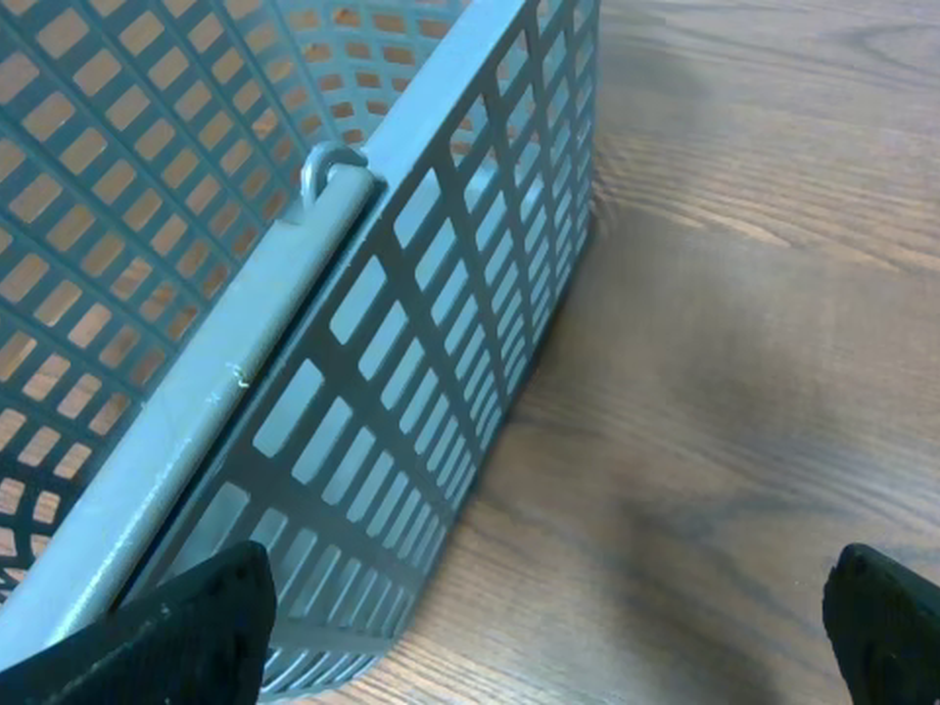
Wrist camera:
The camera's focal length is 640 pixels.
Relative to the gripper, the basket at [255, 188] is on the left.
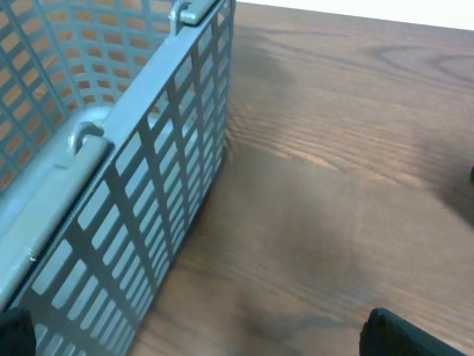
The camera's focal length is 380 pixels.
Relative to the gripper, the basket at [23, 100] is on the left.
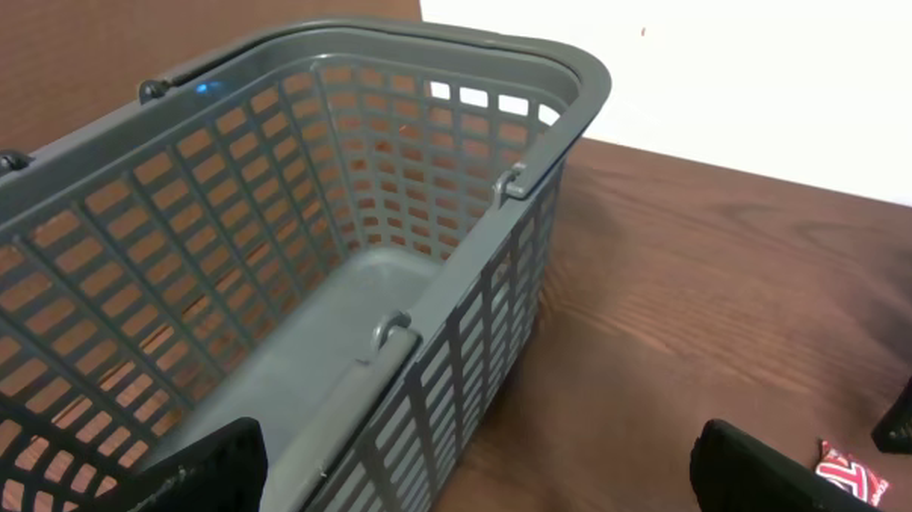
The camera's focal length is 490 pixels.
Relative to the gripper, the red candy bar is on the right.
